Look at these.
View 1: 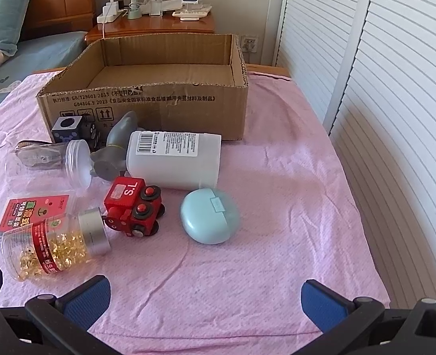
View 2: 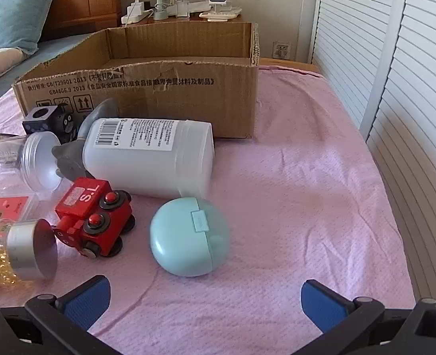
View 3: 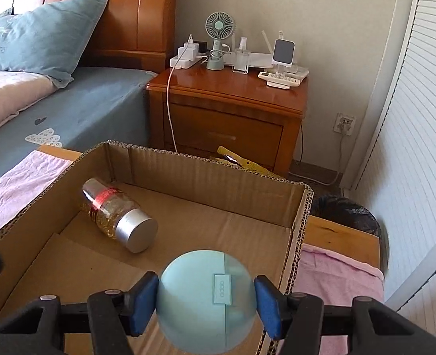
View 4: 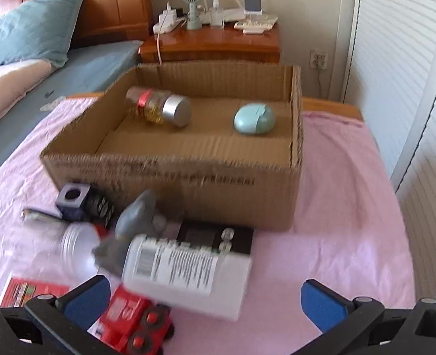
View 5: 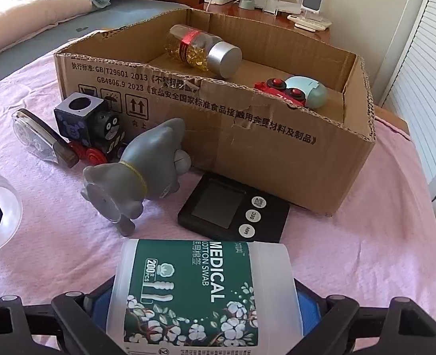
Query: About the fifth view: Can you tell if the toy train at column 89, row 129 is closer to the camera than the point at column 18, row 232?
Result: no
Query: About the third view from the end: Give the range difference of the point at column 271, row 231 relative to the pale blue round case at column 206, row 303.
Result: approximately 8.3 in
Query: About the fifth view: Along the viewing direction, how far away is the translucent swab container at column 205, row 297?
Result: approximately 4.2 in
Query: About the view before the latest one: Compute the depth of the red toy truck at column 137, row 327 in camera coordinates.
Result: approximately 7.3 in
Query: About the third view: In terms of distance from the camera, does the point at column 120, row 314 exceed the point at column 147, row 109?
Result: no
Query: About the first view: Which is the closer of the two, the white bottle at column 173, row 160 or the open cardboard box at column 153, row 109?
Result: the white bottle
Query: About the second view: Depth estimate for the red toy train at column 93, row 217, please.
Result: approximately 6.7 in
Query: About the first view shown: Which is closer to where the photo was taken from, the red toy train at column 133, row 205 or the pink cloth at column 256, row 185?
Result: the red toy train
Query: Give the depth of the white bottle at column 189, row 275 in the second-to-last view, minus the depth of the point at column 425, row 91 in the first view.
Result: -8.2 in
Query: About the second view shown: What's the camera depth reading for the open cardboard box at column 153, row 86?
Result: approximately 9.7 in
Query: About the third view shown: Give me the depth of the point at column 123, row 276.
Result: approximately 10.2 in
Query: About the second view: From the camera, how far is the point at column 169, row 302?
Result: approximately 6.3 in
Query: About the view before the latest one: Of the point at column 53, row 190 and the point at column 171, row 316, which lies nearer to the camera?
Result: the point at column 171, row 316
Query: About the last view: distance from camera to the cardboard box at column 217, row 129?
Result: approximately 7.8 in
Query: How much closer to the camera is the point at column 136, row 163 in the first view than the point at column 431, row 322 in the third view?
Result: 4.1 in
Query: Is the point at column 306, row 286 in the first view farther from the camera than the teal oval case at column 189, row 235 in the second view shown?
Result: no
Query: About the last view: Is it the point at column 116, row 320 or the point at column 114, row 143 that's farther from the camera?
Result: the point at column 114, row 143
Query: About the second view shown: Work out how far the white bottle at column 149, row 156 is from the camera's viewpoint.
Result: approximately 7.1 in
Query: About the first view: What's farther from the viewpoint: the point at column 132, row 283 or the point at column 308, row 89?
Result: the point at column 308, row 89
